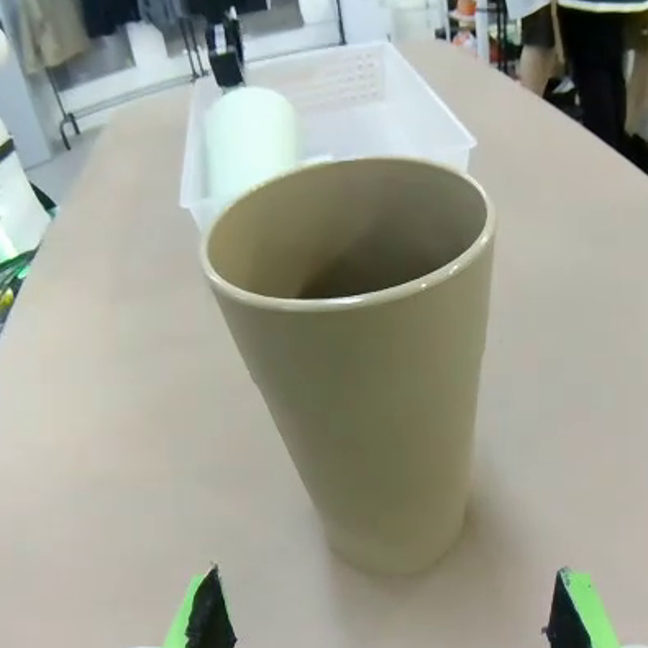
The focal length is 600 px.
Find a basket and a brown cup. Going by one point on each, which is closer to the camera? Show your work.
Basket: at (348, 81), depth ~ 58.6 cm
Brown cup: at (356, 369), depth ~ 15.1 cm
Depths: 15.1 < 58.6
Closer to the camera: brown cup
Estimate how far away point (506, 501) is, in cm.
28.1
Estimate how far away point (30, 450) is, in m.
0.338
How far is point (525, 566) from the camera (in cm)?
25.6
